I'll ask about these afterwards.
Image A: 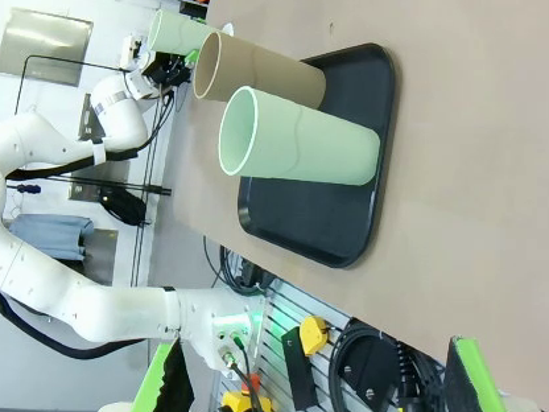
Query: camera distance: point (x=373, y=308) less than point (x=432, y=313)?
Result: no
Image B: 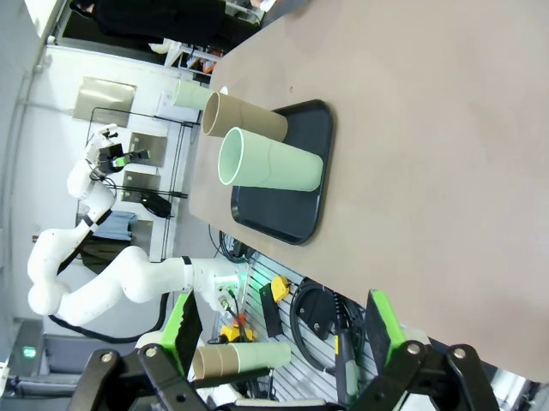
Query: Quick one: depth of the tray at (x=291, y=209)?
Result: The tray at (x=291, y=209) sits about 58.0 cm away.
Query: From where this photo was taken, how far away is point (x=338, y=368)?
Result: Looks like 56.0 cm.
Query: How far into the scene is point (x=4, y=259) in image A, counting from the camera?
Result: Depth: 84.7 cm.
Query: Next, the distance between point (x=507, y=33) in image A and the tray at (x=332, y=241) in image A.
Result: Best guess: 31.1 cm.
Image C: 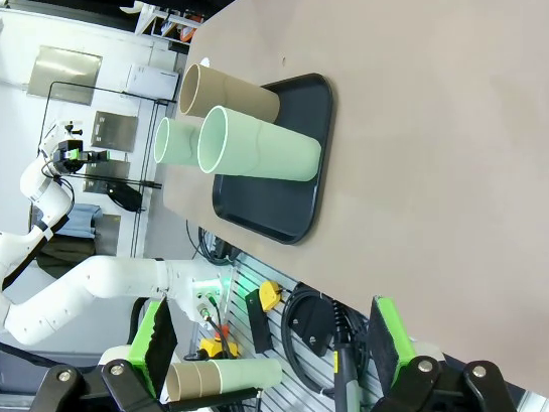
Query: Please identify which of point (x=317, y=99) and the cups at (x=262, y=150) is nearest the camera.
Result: Looks like the cups at (x=262, y=150).
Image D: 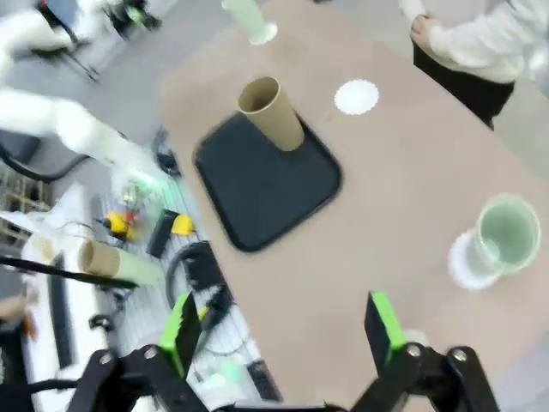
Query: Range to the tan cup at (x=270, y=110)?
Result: It's roughly 51.0 cm from the lens.
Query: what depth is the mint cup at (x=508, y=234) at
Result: 36.9 cm from the camera.
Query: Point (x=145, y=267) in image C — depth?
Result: Somewhere near 91.7 cm.
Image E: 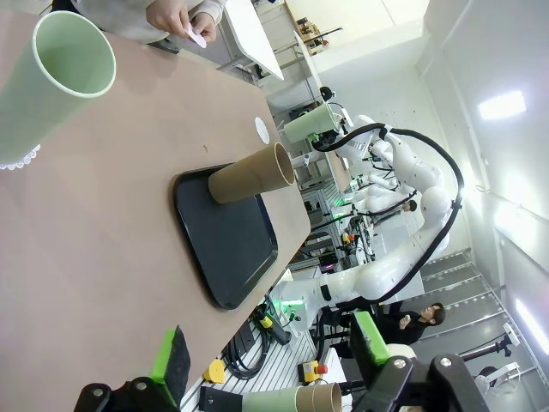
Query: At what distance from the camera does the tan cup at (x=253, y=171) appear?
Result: Estimated at 55.8 cm.
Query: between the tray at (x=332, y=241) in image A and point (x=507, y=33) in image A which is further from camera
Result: The tray at (x=332, y=241) in image A is further away.
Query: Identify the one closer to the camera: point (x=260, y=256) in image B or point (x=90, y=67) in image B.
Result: It's point (x=260, y=256) in image B.
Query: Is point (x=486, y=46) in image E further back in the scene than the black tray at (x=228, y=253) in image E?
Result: yes
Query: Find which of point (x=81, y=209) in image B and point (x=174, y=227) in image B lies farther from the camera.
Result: I'd go with point (x=174, y=227) in image B.
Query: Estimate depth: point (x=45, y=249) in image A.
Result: Its depth is about 379.0 cm.
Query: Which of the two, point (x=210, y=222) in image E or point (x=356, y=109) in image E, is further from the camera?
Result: Point (x=356, y=109) in image E is the more distant one.
